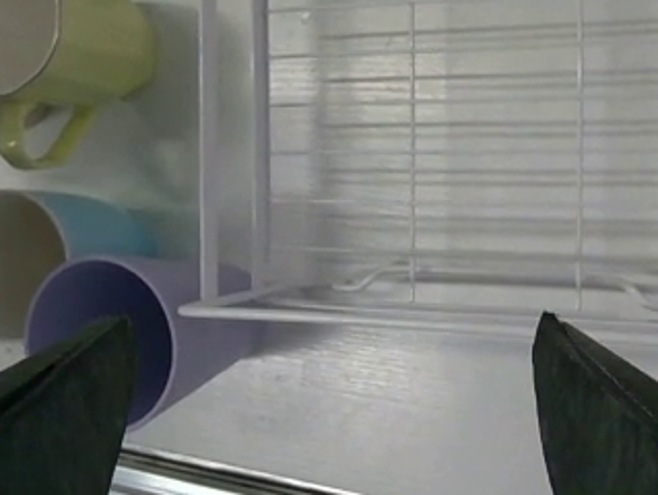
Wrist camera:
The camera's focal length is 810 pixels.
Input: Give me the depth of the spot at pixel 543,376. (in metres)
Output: 0.140 m.
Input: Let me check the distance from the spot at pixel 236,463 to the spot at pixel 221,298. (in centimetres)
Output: 15.5 cm.
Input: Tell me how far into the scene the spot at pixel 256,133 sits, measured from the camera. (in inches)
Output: 19.1 in.
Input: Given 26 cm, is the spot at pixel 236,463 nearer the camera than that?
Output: Nope.
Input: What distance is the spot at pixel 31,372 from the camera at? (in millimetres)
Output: 114 mm.
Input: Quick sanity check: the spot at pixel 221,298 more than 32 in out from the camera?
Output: Nope.
